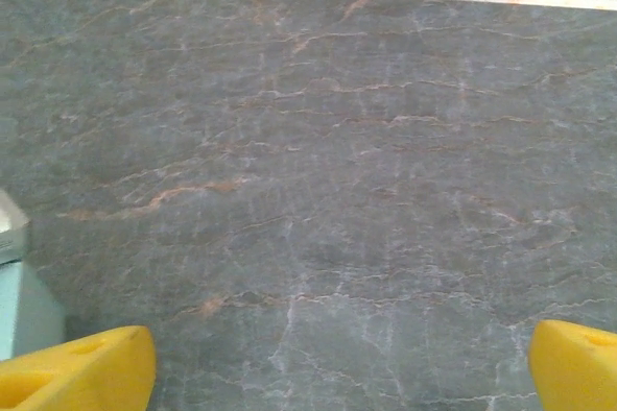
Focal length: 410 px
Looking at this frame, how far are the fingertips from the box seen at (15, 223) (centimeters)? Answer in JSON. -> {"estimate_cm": 22.5}
